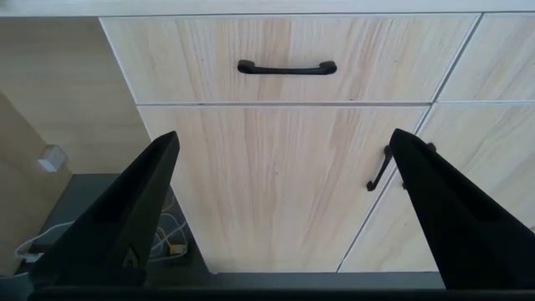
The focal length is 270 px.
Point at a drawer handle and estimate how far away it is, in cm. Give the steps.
Pixel: (287, 68)
Endpoints: (237, 66), (337, 68)
Size in pixels = √((337 - 237)² + (68 - 66)²) = 100 px
Actual size ≈ 13.1 cm
Distance = focal length × actual size / size in pixels = 270 × 13.1 / 100 = 35.4 cm
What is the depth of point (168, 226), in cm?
115.1
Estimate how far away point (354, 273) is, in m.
1.080
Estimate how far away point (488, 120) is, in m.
0.489
